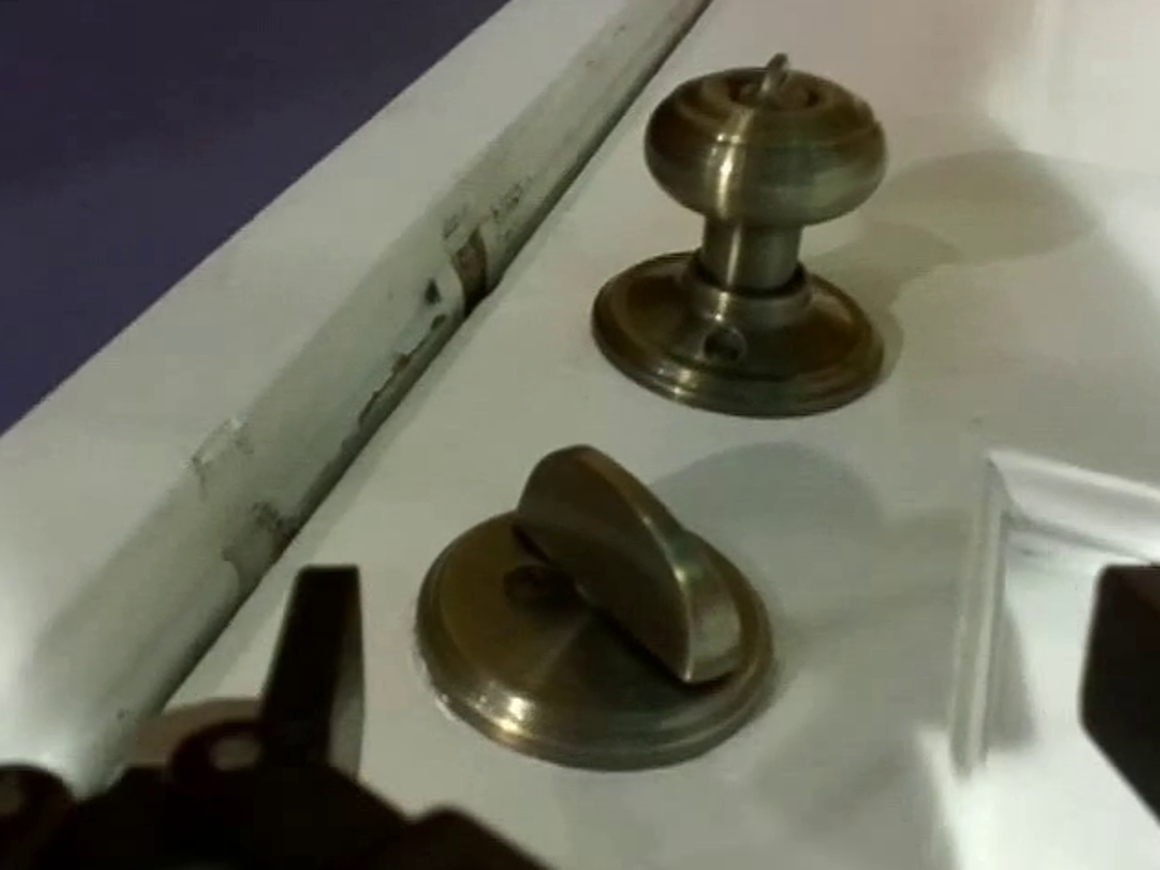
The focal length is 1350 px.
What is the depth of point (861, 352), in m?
0.311
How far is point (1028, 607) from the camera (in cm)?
27.5
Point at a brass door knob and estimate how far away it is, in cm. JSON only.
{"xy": [763, 157], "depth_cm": 28.1}
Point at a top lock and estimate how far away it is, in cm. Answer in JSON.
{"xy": [535, 670], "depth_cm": 22.0}
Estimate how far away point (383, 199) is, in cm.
32.8
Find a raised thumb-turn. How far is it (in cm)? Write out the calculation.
Position in the image: (633, 561)
Opposite edges: (533, 471), (751, 663)
Span in pixels = √((751 − 533)² + (663 − 471)²) = 290 px
True span ≈ 4.9 cm
Distance from the camera = focal length × true span / span in pixels = 1350 × 4.9 / 290 = 22.8 cm
